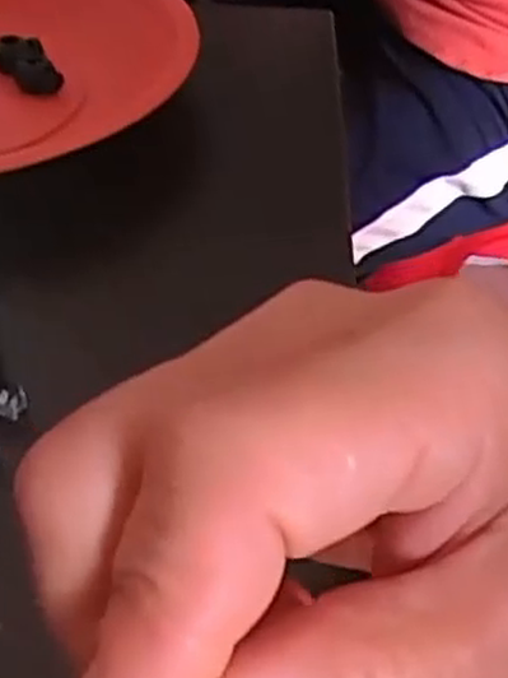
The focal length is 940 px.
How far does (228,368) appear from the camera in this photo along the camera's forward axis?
0.436ft

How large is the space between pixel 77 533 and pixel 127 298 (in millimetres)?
202

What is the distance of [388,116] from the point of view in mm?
741

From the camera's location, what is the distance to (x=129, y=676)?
0.118 m

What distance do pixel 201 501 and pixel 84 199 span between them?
21.9 cm

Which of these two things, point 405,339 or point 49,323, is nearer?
point 405,339

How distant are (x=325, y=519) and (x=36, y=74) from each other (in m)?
0.304

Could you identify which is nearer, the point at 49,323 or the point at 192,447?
the point at 192,447

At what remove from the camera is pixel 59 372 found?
30.3 centimetres

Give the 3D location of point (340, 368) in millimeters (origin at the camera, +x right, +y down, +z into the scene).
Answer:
(12, 4, 126)

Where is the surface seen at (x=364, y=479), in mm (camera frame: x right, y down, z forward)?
(14, 18, 122)

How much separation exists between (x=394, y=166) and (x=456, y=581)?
0.631m

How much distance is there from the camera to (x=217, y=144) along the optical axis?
14.01 inches

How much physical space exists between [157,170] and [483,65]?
504 mm

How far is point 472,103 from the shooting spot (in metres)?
0.744

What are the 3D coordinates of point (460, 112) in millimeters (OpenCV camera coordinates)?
(167, -183, 741)

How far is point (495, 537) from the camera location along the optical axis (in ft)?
0.463

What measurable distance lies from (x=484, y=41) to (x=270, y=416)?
71.4 centimetres

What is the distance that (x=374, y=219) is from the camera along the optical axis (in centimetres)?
74.7

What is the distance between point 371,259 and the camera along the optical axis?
2.551ft
